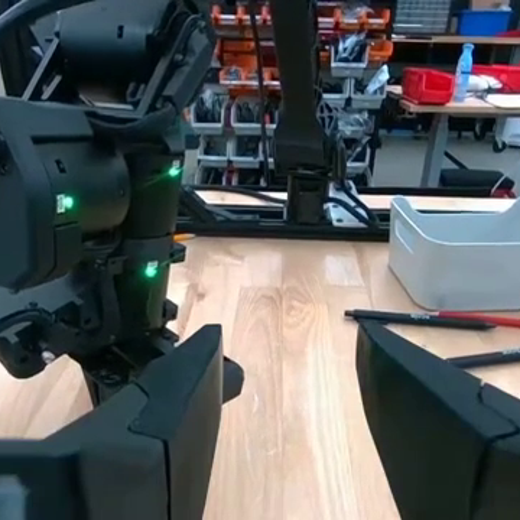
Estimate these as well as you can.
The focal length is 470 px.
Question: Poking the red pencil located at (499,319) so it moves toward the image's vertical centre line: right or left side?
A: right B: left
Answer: A

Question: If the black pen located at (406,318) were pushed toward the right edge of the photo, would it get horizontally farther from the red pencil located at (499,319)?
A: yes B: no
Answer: B

